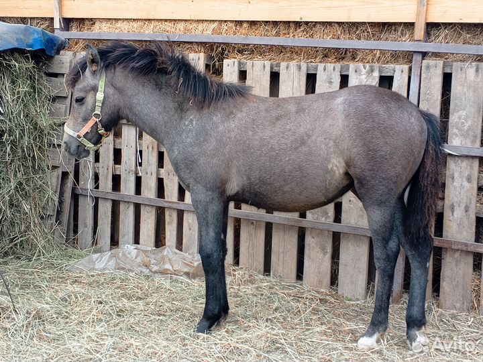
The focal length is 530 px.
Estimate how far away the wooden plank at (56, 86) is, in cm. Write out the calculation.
Edge pixels: (47, 77), (68, 95)
Real span ≈ 30.4 cm
Span in the image = √((68 - 47)² + (95 - 77)²) = 28 px
Depth = focal length · real span / span in the image = 530 · 30.4 / 28 = 575.4 cm
